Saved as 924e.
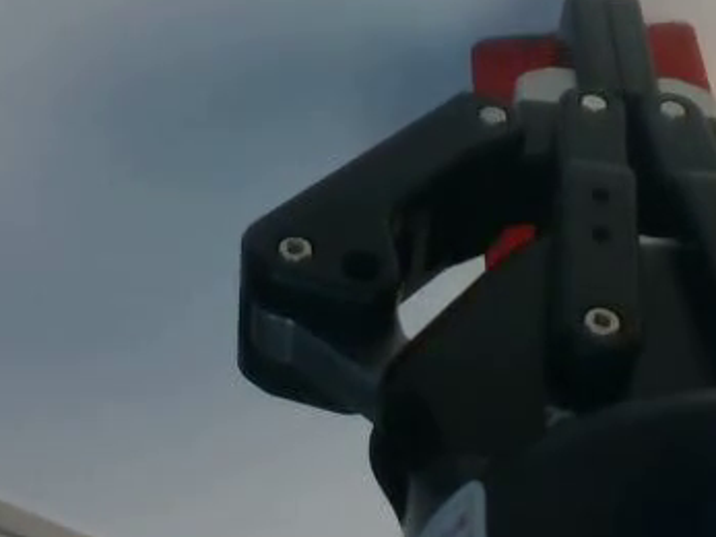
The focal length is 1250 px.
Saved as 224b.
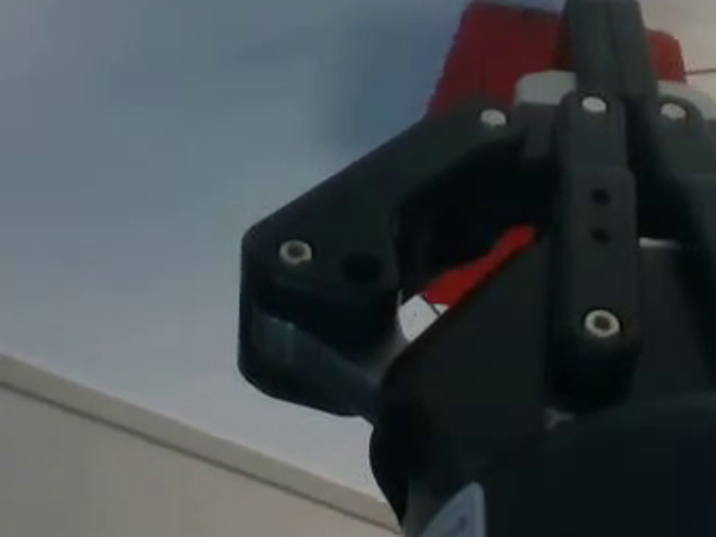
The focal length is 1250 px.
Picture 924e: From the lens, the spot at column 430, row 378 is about 5 in away.
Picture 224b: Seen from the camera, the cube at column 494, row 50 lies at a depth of 11 in.
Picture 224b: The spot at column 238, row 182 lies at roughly 13 in from the camera.
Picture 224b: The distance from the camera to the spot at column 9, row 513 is 20 in.
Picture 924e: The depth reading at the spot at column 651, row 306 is 6 in.
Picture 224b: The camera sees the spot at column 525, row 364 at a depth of 5 in.
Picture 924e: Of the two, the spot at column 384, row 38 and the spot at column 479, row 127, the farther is the spot at column 384, row 38.
